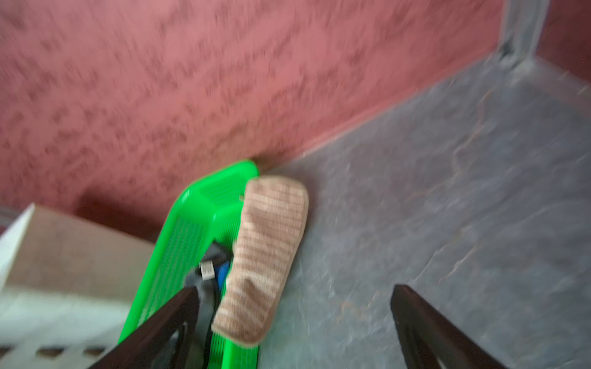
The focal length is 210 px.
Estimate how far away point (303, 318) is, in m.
0.314
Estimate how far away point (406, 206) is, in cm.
31.5
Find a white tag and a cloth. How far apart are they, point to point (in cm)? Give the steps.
White tag: at (208, 273), depth ≈ 39.3 cm
Cloth: at (275, 196), depth ≈ 36.1 cm
Gap across the image ≈ 19.1 cm
Depth gap = 39.3 - 36.1 = 3.2 cm
Straight-line distance = √(gap across the image² + depth gap²) = √(19.1² + 3.2²) = 19.4 cm
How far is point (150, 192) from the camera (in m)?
0.579
